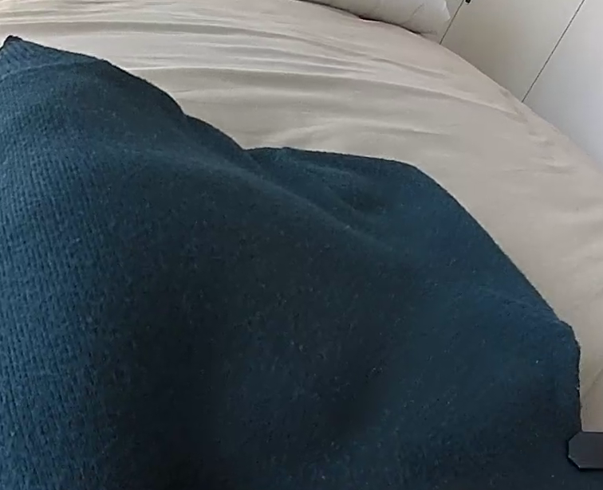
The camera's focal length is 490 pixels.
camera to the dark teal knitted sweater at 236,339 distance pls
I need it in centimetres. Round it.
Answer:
Approx. 14 cm.
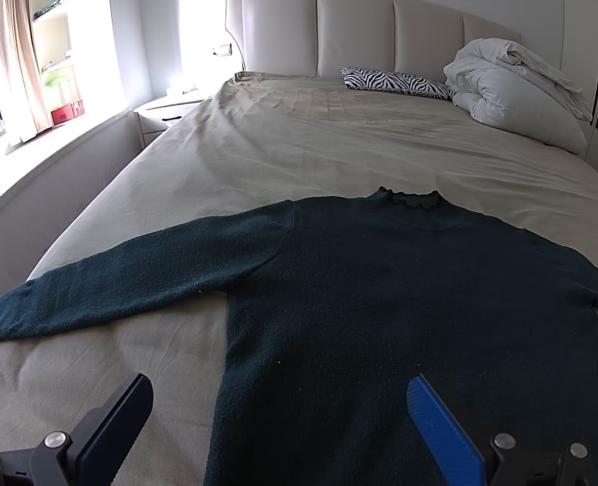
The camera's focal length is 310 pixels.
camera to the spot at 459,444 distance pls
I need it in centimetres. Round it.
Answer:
Approx. 6 cm.
